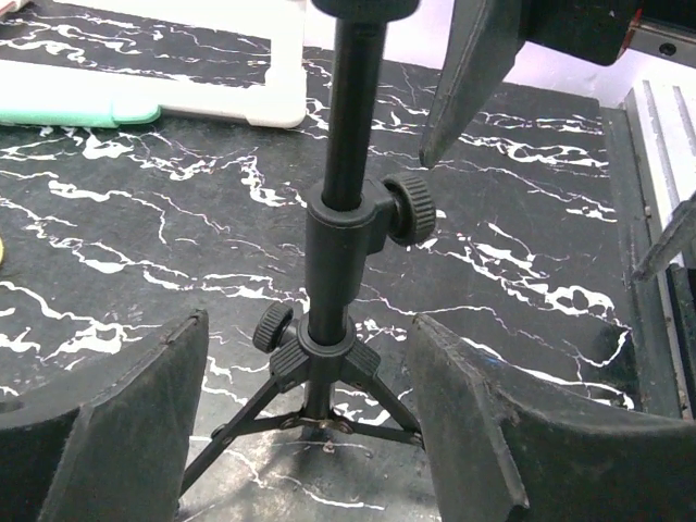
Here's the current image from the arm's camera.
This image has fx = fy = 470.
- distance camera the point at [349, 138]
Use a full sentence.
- Measured from the camera, the point at [349, 138] is 108 mm away.
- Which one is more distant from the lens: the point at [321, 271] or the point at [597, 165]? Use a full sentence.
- Ranking the point at [321, 271] and the point at [597, 165] by depth, the farther comes out as the point at [597, 165].
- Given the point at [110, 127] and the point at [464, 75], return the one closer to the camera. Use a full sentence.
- Between the point at [110, 127] and the point at [464, 75], the one closer to the camera is the point at [464, 75].
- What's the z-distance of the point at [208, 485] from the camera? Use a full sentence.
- Relative to the camera, the point at [208, 485] sits at a depth of 224 mm.
